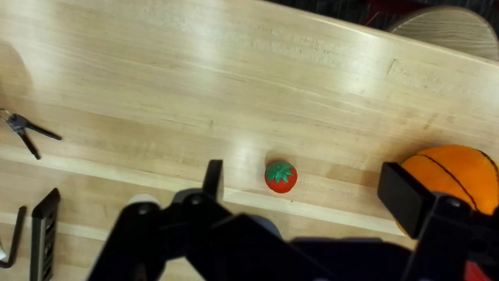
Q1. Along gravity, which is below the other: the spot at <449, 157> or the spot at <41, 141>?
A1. spot at <41, 141>

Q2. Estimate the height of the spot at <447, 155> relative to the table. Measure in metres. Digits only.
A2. 0.041

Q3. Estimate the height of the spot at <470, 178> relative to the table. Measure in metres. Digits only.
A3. 0.083

